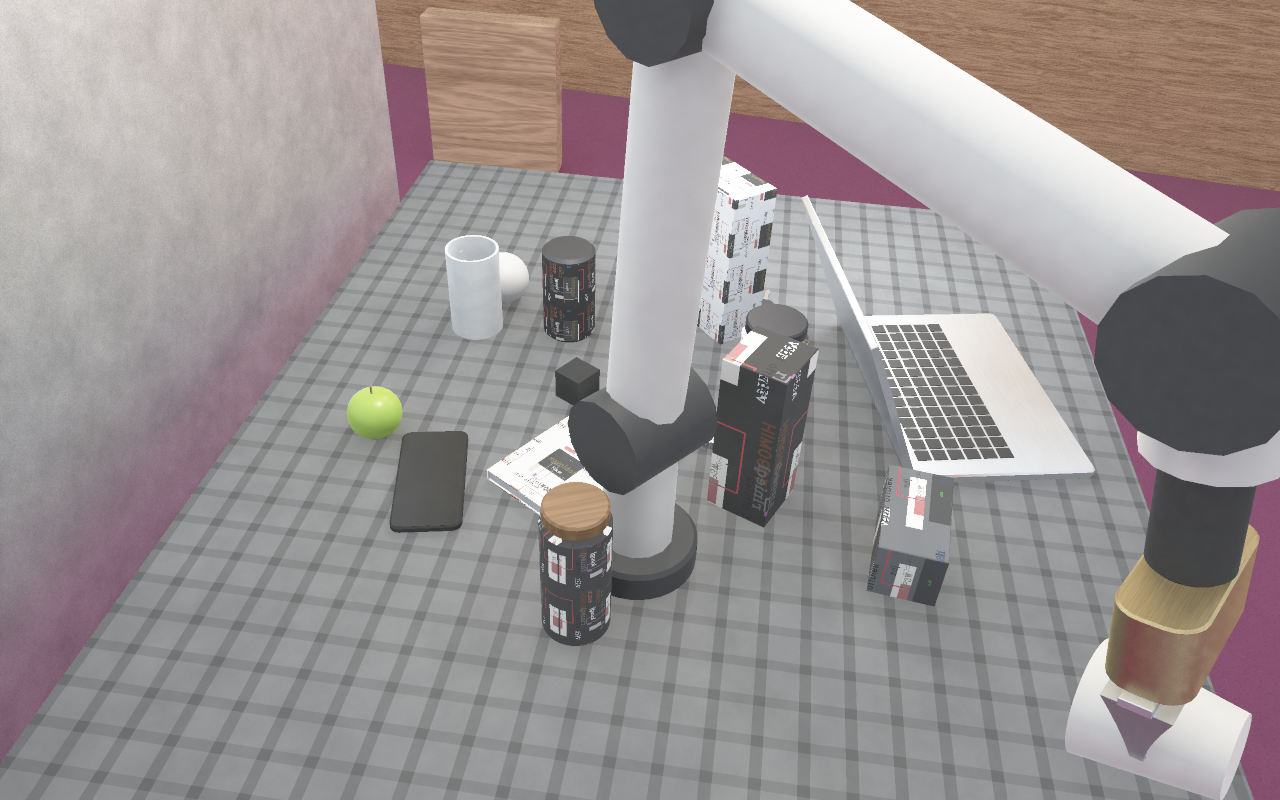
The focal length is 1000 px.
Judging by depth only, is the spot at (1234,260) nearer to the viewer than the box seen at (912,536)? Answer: Yes.
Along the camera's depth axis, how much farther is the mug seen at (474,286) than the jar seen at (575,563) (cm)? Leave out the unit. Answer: 39.3
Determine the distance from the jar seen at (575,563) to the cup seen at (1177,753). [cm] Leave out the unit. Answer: 45.0
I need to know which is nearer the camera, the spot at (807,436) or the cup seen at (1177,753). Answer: cup seen at (1177,753)
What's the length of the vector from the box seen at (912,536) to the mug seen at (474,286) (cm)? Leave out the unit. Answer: 60.3
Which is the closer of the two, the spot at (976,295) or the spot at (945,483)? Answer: spot at (945,483)
